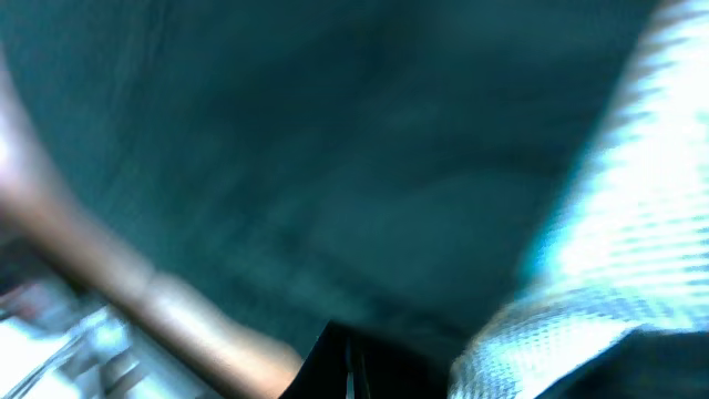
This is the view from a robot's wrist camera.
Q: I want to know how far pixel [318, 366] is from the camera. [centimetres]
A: 6.3
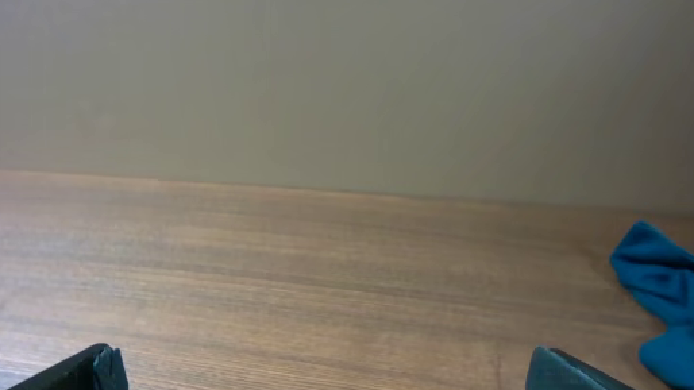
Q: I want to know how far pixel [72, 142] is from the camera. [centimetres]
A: 65.7
